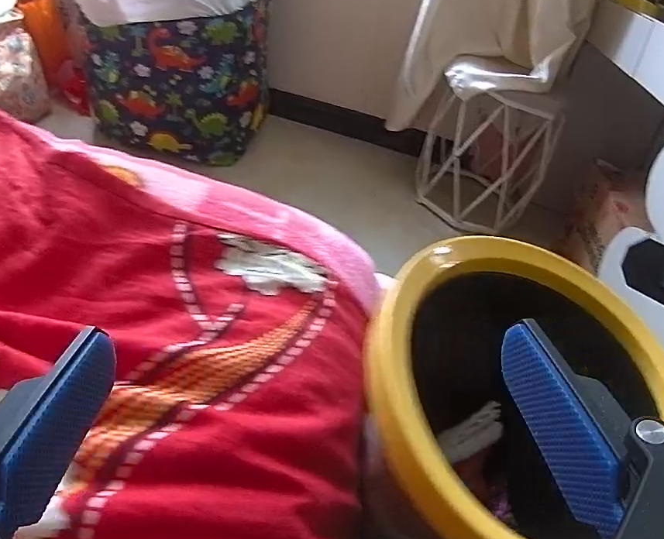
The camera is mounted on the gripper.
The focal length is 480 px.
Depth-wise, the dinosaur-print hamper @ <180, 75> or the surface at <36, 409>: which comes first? The nearer one is the surface at <36, 409>.
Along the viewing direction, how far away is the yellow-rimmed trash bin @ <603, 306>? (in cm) I'd say 35.2 cm.
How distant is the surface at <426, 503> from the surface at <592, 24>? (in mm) About 1297 mm apart.
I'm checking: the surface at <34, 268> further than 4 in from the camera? yes
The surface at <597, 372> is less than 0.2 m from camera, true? no
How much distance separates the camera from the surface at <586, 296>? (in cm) Its depth is about 35.8 cm.
